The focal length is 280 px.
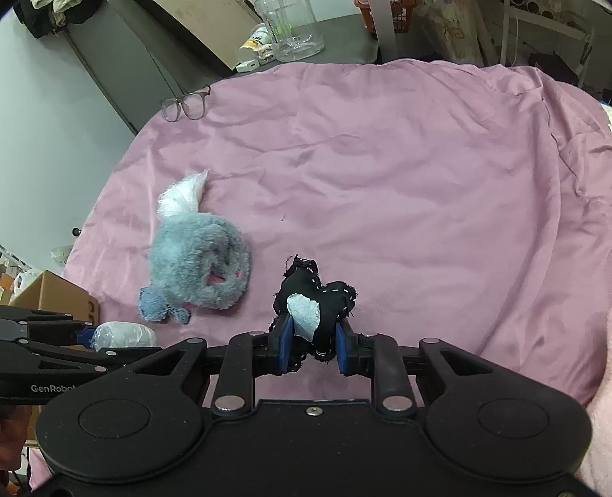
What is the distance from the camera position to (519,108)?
25.8cm

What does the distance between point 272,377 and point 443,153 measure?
0.261 meters

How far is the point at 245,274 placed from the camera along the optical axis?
242 millimetres

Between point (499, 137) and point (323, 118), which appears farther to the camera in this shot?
point (323, 118)

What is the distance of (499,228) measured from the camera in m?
0.212

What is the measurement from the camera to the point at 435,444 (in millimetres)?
42

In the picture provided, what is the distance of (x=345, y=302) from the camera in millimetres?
137

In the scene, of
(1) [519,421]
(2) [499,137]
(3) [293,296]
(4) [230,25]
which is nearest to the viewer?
(1) [519,421]

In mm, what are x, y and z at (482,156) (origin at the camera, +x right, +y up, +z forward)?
(173, 98, 246)

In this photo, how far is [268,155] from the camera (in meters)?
0.331

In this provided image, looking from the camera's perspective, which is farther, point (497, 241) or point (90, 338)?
point (497, 241)

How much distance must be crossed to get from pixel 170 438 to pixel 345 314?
0.339 feet

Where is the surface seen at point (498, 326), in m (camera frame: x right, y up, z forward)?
(0.124, -0.050, 0.159)

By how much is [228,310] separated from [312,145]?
205 millimetres

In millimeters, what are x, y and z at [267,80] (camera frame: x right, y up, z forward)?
(-80, 296, 424)

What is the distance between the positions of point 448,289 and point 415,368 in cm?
12.8

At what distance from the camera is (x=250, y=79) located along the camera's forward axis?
1.452ft

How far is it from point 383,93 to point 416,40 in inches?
25.30

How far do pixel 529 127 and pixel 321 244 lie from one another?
28.5cm

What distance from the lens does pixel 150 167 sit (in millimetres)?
394

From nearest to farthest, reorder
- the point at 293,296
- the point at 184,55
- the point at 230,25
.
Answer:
the point at 293,296 → the point at 184,55 → the point at 230,25

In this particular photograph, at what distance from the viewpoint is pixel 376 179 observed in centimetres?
26.7

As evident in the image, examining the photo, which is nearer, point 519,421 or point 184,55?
point 519,421
